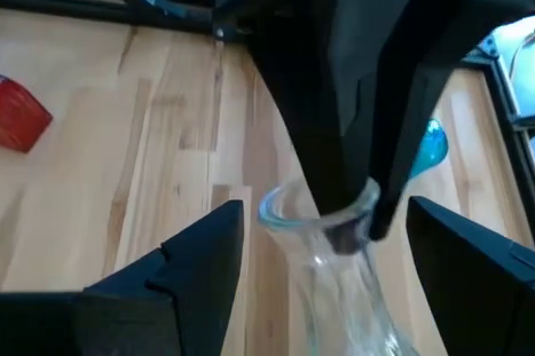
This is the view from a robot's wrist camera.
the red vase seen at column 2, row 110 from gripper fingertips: 384 millimetres
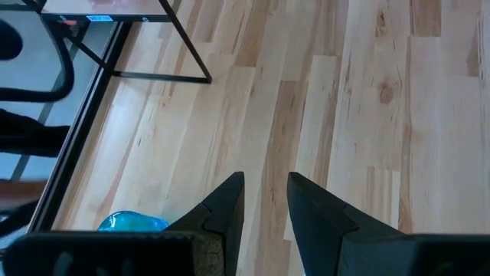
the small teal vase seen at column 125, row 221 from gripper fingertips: 240 millimetres
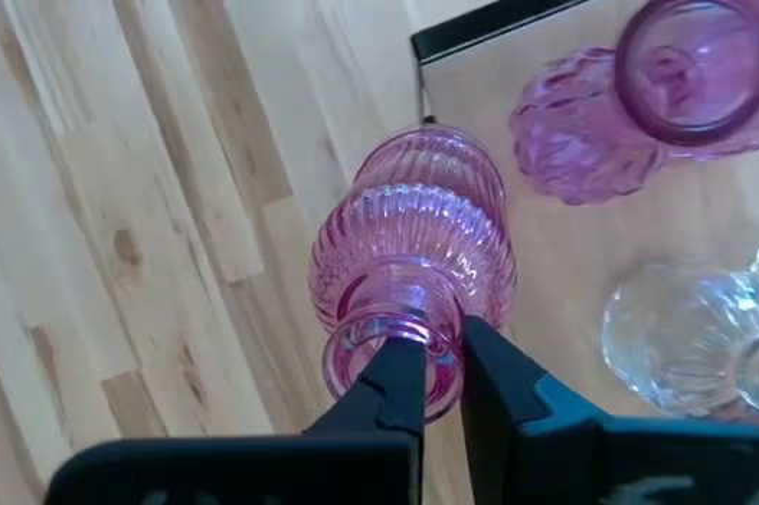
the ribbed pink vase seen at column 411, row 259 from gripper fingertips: 20 millimetres
